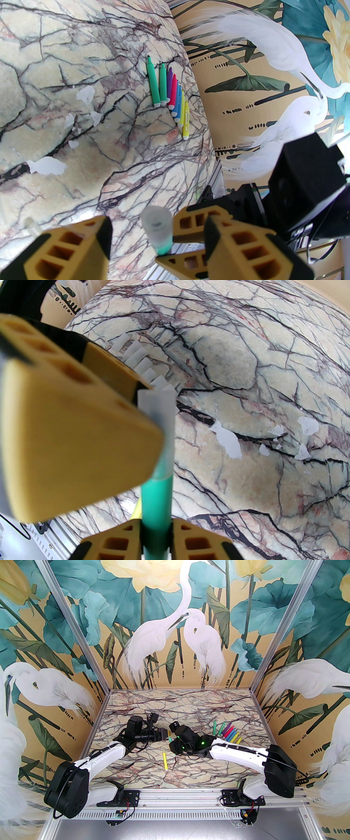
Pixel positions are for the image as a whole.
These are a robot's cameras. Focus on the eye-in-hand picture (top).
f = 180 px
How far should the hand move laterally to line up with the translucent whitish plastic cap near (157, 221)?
Right by 4 millimetres.
